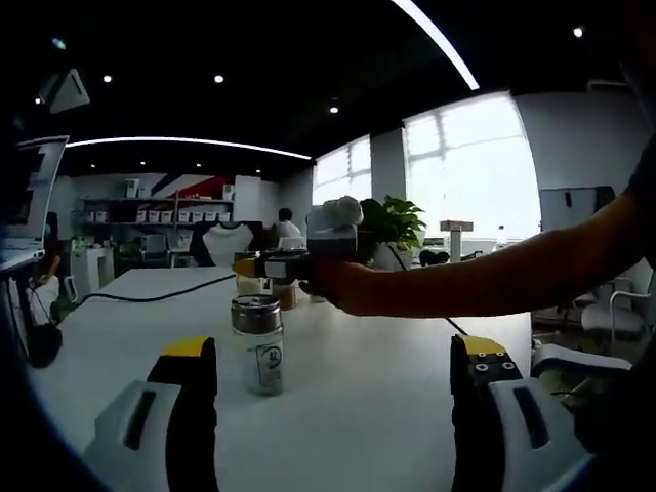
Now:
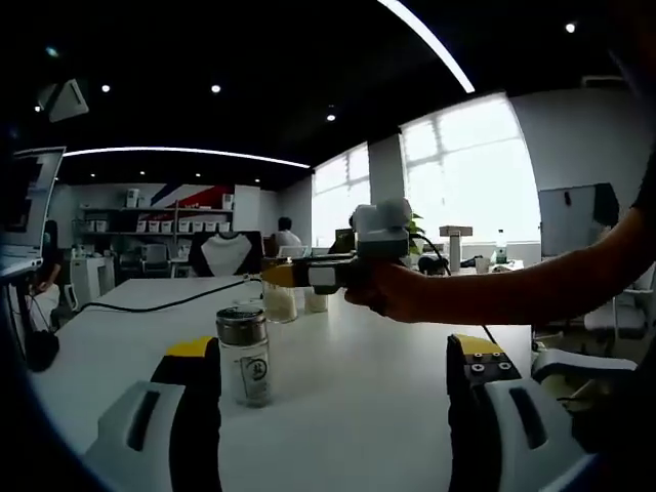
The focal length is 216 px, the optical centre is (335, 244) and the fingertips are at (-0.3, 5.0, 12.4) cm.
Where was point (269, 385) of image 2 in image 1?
[281, 374]
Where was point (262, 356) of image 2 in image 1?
[278, 344]
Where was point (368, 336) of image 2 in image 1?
[371, 329]
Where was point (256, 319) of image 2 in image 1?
[272, 307]
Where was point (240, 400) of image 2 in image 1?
[252, 388]
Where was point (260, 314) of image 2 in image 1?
[276, 302]
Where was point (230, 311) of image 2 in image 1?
[244, 299]
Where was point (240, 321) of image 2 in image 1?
[256, 309]
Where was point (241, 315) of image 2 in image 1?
[257, 302]
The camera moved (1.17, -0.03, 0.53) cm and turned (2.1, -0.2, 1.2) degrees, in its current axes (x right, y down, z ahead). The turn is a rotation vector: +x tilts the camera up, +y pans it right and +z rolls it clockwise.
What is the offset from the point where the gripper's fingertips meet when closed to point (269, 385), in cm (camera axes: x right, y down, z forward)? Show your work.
In image 1: (281, 374)
Lens distortion: too large to triangulate
Estimated depth ≈ 15.3 cm
Right of the camera ≈ -5.8 cm
Down from the camera ≈ 12.4 cm
Offset = (right, down, depth) - fingertips = (-5.8, 12.4, 15.3) - (-0.3, 5.0, 12.4) = (-5.5, 7.4, 2.9) cm
If I closed now, would that point be between the fingertips? no
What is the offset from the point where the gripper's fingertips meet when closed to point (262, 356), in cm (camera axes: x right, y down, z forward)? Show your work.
In image 1: (278, 344)
Lens distortion: too large to triangulate
Estimated depth ≈ 15.2 cm
Right of the camera ≈ -5.9 cm
Down from the camera ≈ 9.1 cm
Offset = (right, down, depth) - fingertips = (-5.9, 9.1, 15.2) - (-0.3, 5.0, 12.4) = (-5.6, 4.1, 2.8) cm
If I closed now, would that point be between the fingertips? no
